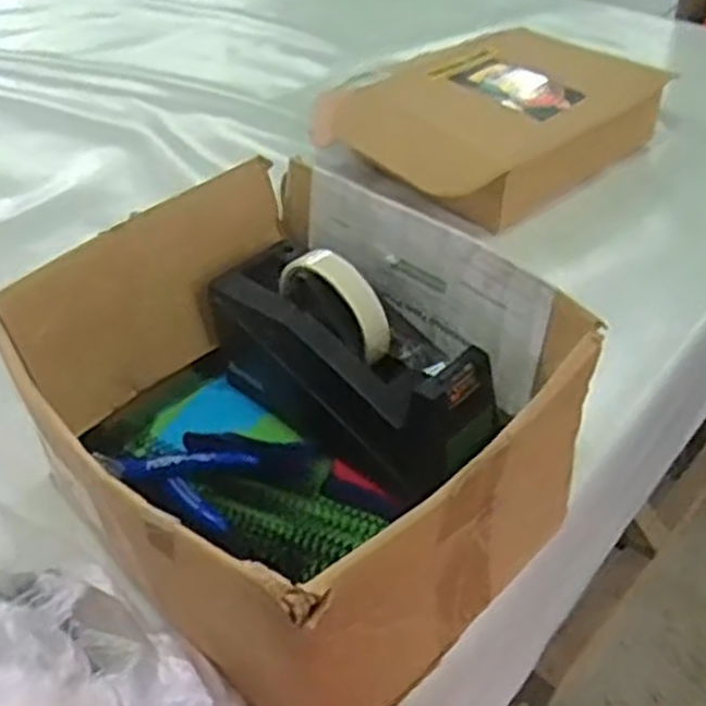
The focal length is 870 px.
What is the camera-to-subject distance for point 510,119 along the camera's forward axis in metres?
0.849

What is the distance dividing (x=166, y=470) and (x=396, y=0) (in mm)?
984

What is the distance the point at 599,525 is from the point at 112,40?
877 millimetres

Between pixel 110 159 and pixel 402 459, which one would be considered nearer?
pixel 402 459

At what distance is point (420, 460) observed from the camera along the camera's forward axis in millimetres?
523

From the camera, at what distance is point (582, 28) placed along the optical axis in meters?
1.213

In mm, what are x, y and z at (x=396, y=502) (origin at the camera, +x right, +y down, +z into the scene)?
(27, 94, 547)

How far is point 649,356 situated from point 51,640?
0.580m

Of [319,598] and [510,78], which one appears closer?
[319,598]

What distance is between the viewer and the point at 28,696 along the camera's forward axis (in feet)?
0.715

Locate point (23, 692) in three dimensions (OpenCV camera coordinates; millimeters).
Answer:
(-83, 85, 218)

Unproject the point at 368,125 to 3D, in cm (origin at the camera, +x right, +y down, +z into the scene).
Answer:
(1.5, -21.6, 83.3)

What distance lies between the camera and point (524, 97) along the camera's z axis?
2.844ft

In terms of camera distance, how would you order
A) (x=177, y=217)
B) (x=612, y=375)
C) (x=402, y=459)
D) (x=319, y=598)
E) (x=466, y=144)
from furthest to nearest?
1. (x=466, y=144)
2. (x=612, y=375)
3. (x=177, y=217)
4. (x=402, y=459)
5. (x=319, y=598)

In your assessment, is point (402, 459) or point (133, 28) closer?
point (402, 459)

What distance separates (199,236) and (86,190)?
0.343 meters

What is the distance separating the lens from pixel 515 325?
1.727 ft

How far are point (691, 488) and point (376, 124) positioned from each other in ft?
2.920

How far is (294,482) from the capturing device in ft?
1.894

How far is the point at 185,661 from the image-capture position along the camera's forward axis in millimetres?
418

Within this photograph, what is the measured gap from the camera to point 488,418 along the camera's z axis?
532 millimetres

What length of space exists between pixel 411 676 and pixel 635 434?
0.357 m

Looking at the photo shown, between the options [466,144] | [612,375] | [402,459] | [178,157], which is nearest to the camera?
[402,459]
